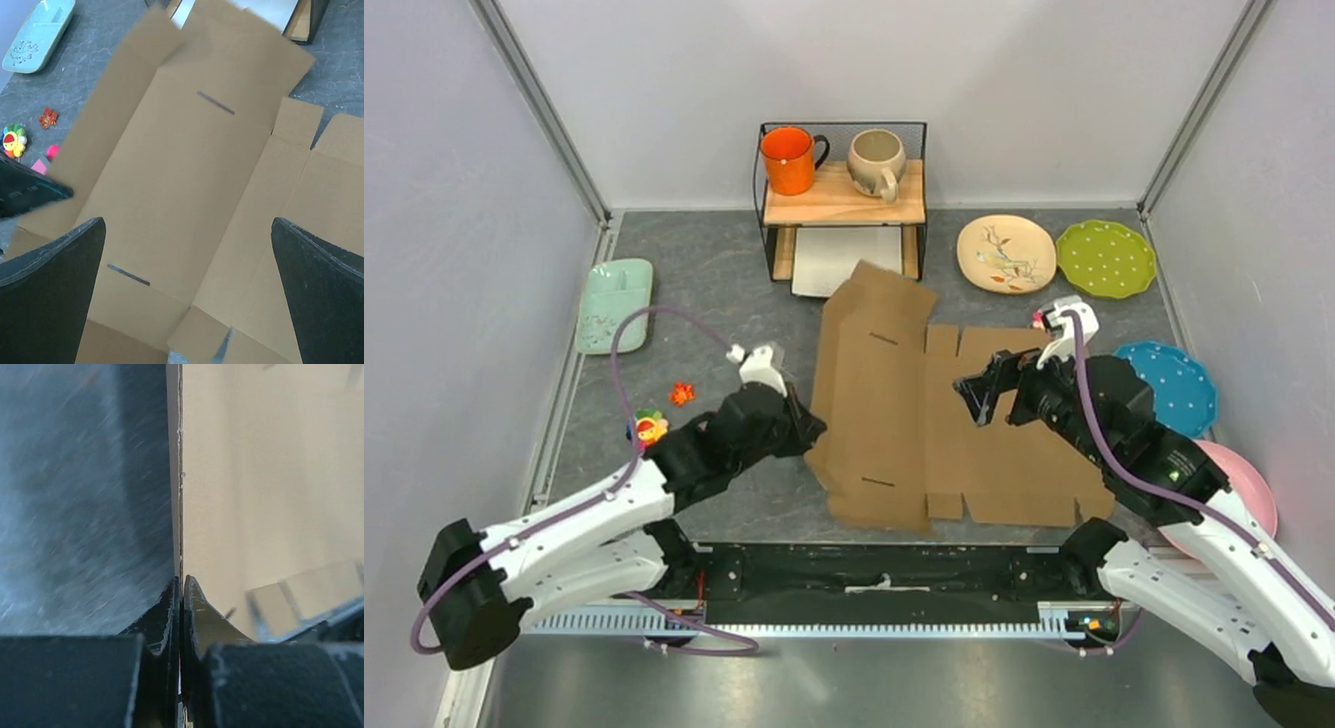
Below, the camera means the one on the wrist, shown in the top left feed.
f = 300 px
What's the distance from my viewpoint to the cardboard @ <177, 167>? Its depth is about 40.2cm.
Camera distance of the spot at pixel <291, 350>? I'd estimate 32.8cm.
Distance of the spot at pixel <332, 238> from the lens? Maybe 35.4cm.
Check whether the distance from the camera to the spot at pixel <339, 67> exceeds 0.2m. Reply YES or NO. YES
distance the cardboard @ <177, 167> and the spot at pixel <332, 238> Close to 21.3cm.
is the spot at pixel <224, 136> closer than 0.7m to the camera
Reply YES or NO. YES
